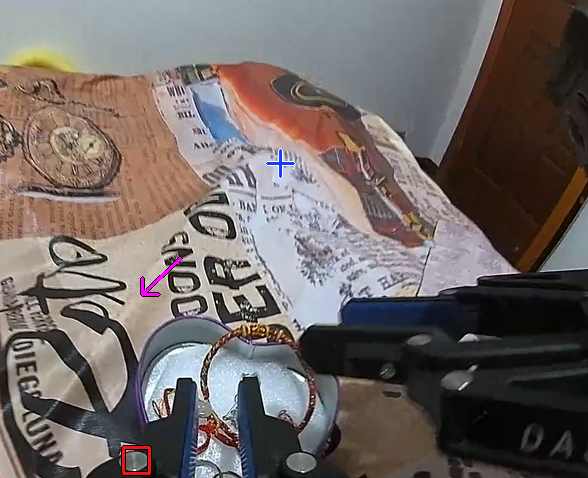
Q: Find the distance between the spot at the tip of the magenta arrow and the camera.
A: 8.3 inches
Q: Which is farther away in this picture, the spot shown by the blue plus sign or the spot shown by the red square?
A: the spot shown by the blue plus sign
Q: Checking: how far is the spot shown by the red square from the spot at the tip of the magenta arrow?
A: 6.0 inches
